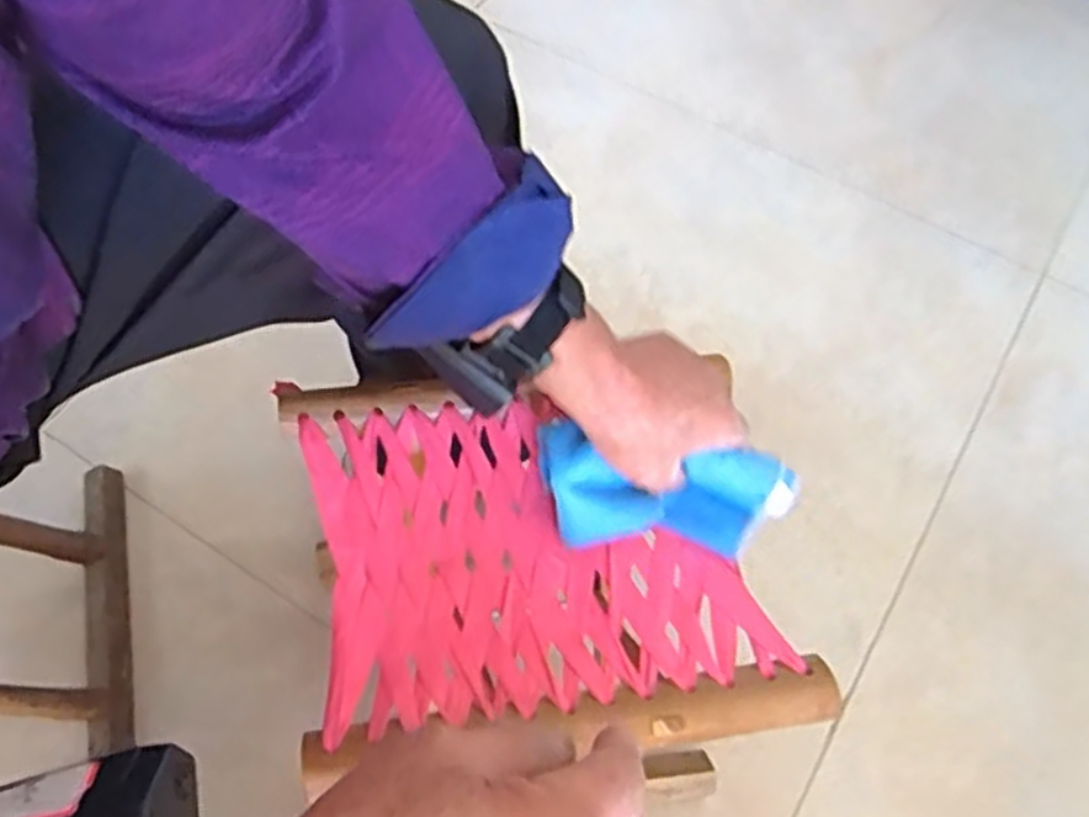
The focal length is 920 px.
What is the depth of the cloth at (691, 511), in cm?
58.4
